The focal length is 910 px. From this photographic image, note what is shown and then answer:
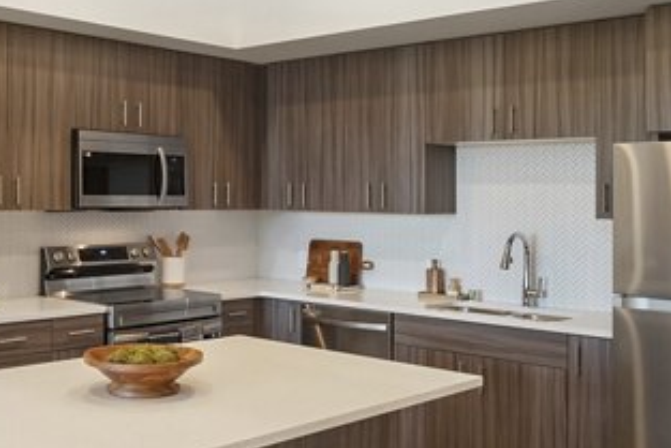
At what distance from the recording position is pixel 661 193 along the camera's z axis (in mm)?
3449

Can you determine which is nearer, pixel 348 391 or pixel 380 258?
pixel 348 391

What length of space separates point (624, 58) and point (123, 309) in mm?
2491

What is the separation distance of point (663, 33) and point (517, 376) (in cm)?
153

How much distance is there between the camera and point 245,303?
491 cm

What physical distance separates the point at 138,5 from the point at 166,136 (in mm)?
729

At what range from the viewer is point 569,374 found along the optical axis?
3.95 meters

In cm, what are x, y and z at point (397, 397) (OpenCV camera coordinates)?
(16, 45, 234)

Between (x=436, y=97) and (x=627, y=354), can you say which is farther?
(x=436, y=97)

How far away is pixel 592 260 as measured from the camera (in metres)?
4.50

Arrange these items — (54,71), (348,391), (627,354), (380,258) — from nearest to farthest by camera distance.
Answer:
1. (348,391)
2. (627,354)
3. (54,71)
4. (380,258)

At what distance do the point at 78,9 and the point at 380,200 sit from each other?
1.84 meters

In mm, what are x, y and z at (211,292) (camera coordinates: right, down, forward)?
(-666, 367, 4808)

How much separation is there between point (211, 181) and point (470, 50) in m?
1.59

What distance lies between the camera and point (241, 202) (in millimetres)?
5321

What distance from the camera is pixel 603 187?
13.7 feet

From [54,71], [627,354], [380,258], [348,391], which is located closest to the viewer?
[348,391]

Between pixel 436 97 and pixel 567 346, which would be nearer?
pixel 567 346

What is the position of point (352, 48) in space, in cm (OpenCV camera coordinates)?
(8, -93, 488)

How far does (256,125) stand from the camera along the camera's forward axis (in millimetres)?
5413

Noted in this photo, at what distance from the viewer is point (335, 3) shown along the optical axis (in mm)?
4495

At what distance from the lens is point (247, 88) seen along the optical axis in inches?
211

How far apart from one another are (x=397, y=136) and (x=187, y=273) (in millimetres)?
1523
